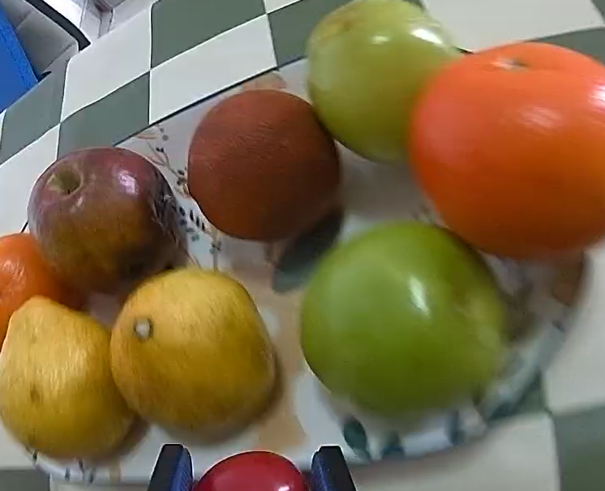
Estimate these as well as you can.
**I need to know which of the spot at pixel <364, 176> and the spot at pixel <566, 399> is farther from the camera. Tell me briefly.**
The spot at pixel <364, 176> sits farther back.

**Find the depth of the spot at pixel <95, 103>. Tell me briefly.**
It's about 30.1 centimetres away.

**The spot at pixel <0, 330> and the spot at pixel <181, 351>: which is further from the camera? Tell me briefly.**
The spot at pixel <0, 330> is further away.

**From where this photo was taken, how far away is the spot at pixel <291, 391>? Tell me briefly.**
Estimated at 17.6 centimetres.

